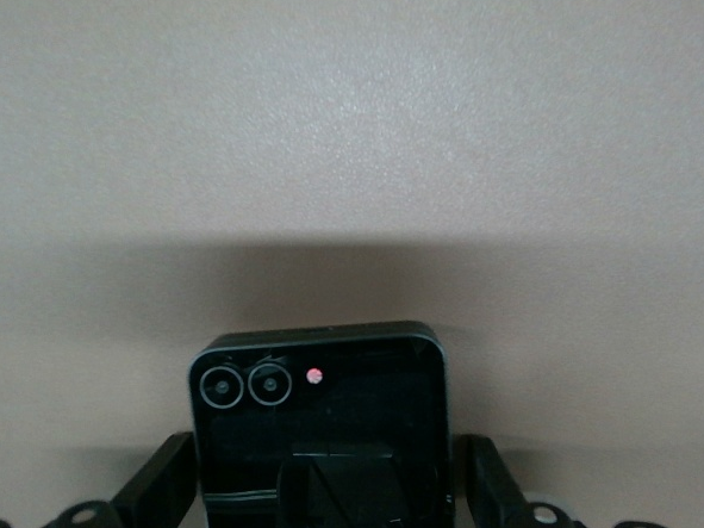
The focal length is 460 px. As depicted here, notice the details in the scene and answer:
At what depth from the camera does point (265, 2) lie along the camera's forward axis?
0.12 meters

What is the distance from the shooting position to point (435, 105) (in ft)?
0.42

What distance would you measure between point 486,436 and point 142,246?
11.9 centimetres

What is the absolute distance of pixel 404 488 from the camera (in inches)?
4.97

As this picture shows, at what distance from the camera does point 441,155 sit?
0.13 metres

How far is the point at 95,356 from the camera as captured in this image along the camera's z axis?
0.14m

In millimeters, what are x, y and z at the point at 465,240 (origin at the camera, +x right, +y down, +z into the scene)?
(33, -7, 132)

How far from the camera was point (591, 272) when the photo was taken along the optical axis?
133 millimetres

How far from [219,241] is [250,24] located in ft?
0.20

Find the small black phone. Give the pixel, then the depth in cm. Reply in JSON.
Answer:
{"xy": [323, 424], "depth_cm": 12.6}

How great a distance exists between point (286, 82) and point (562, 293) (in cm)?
9.9

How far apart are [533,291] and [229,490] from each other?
104 mm

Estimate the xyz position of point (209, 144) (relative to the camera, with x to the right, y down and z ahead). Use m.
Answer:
(-0.040, -0.033, 0.131)

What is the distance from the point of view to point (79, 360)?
0.458ft

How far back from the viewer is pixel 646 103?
12.6cm
